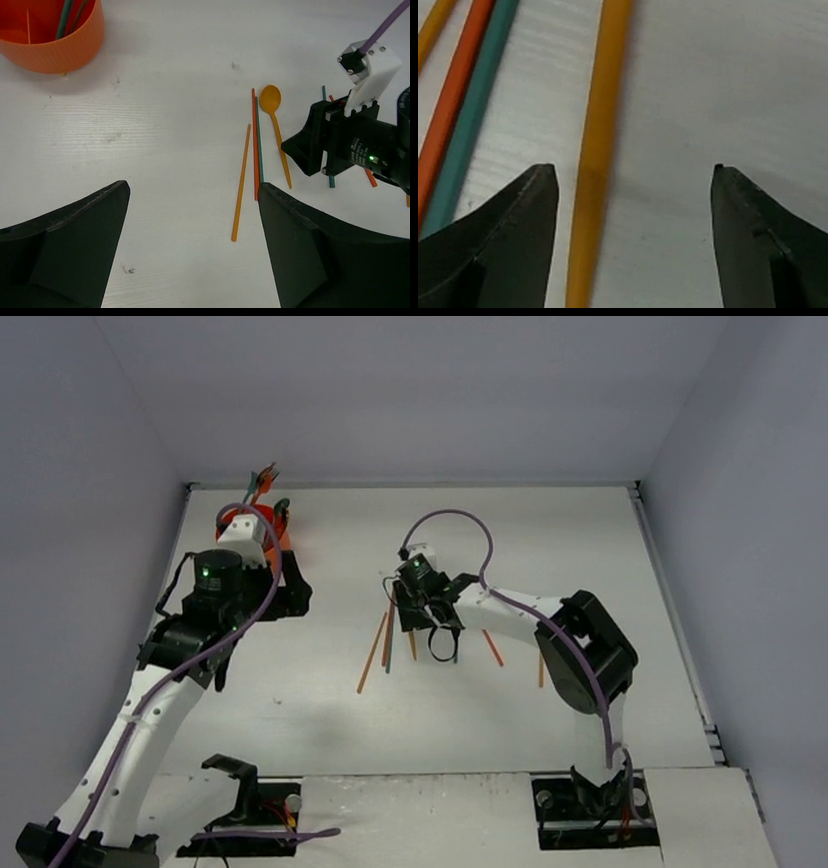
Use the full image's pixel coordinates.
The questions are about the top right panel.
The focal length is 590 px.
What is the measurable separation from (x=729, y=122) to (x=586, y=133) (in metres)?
0.040

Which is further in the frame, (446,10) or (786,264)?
(446,10)

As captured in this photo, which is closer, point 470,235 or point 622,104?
point 470,235

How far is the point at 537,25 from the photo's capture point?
0.529 ft

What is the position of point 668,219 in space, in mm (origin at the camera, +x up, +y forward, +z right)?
(-19, 176, 13)

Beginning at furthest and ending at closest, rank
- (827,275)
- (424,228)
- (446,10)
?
1. (424,228)
2. (446,10)
3. (827,275)

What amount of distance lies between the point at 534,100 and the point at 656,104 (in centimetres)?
3.5

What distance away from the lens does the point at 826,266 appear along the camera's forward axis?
0.082 metres

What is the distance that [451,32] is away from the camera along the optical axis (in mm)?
165

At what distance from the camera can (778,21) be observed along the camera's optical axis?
0.503 ft

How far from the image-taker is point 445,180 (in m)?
0.178

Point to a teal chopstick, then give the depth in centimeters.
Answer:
(511, 10), 15.9 centimeters

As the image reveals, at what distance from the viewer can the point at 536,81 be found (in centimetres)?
16.7

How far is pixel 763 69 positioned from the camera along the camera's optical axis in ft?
0.518

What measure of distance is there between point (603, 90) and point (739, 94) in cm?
3.8

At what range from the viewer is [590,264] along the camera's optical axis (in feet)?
0.599

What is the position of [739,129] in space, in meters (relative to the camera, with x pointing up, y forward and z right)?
(0.007, 0.164, 0.033)

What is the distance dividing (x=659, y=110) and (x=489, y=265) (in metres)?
0.087
